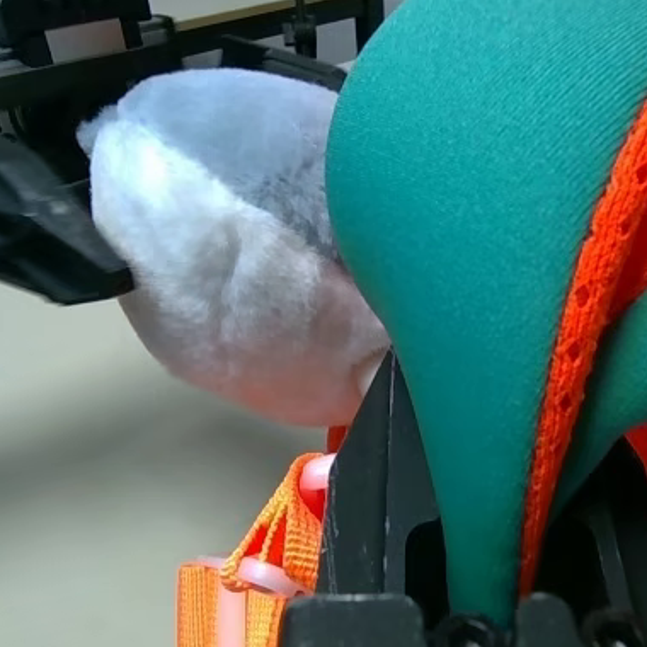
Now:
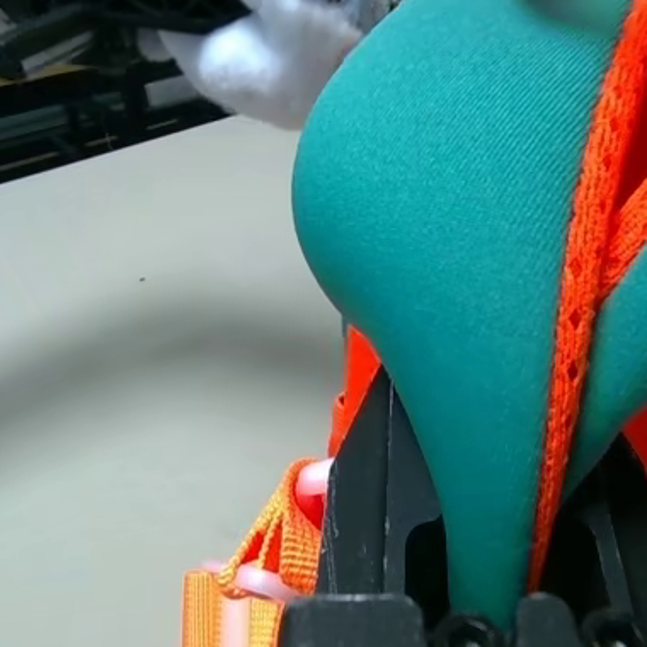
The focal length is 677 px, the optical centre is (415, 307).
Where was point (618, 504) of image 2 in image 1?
on the gripper
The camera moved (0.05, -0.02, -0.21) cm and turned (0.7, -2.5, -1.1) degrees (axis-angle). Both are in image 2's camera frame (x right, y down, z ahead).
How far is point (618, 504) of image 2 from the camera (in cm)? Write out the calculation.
Same point in image 1: it moves with the camera, so can't triangulate
Estimated depth ≈ 7.9 cm
